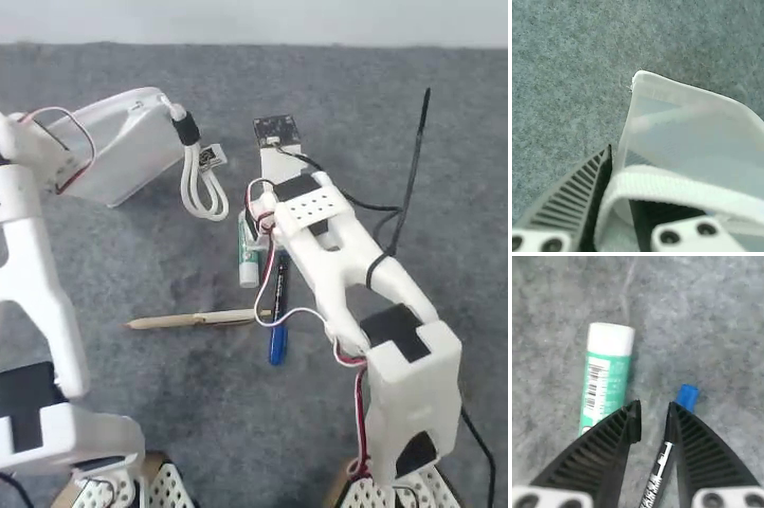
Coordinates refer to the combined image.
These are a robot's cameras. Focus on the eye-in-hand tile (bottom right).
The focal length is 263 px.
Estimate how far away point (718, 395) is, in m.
0.14
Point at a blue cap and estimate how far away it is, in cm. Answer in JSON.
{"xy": [687, 396], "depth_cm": 13.0}
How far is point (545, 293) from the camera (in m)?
0.13
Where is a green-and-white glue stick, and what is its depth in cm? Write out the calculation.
Position in the image: (605, 379)
Edge pixels: (584, 379), (627, 383)
Size in the image = sqrt((627 - 584)**2 + (383 - 379)**2) = 43 px
Real size ~ 2.0 cm
Distance = focal length * real size / size in the image = 263 * 2.0 / 43 = 12.2 cm
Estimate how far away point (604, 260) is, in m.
0.13
